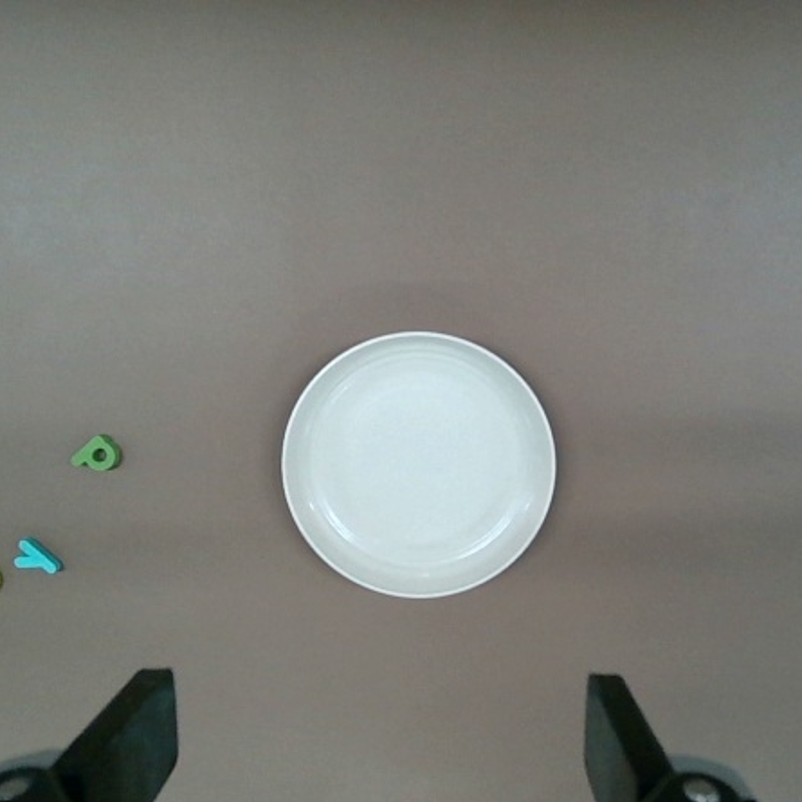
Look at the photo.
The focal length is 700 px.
Question: Give the horizontal offset in the image from the fingertips to the empty beige plate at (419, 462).
Answer: Maybe 0.3 centimeters to the right.

Question: What would it take, sideways and vertically, for the arm to point at the olive-green letter?
Answer: Shift 24.3 centimeters to the left and 0.3 centimeters up.

Question: What distance along the pointing axis separates the jaws from the olive-green letter?
Answer: Still 37.3 centimeters.

Question: How far ahead of the fingertips, along the gripper's axis, is the empty beige plate?
Answer: 36.4 centimeters or so.

